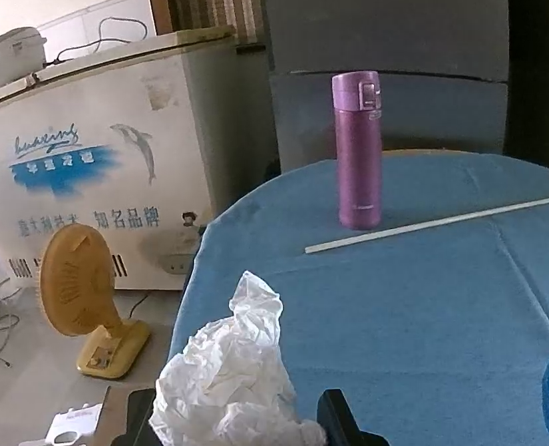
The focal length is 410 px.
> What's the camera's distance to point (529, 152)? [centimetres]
129.5 centimetres
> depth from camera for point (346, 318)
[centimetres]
42.2 centimetres
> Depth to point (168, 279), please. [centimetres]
138.6 centimetres
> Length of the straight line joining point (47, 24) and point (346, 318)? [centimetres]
199.5 centimetres
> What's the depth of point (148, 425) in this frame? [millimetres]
83 millimetres
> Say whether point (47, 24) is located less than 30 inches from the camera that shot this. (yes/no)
no
